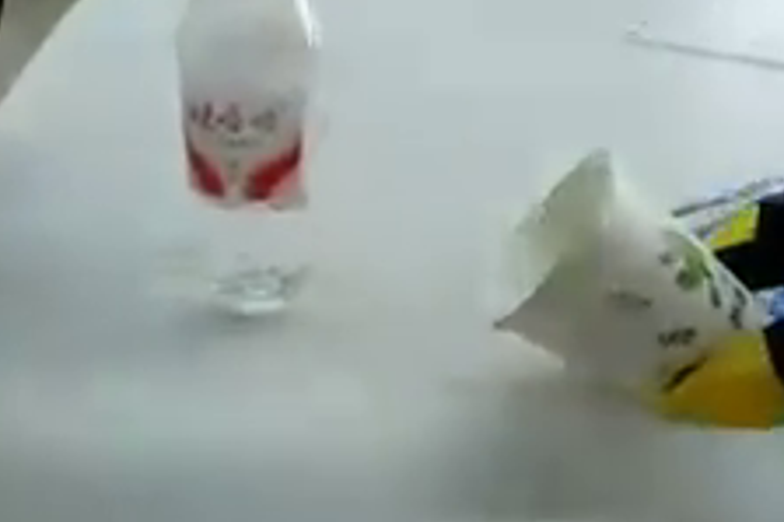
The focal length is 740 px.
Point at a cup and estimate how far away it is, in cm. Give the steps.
Pixel: (614, 285)
Opposite edges: (559, 356), (683, 227)
Size in pixels = √((683 − 559)² + (356 − 227)²) = 179 px
True size ≈ 5.7 cm
Depth = focal length × true size / size in pixels = 740 × 5.7 / 179 = 23.6 cm
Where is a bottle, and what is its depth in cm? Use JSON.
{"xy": [250, 29], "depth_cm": 22.3}
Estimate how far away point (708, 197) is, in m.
0.423
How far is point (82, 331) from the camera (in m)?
0.277
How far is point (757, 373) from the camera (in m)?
0.216
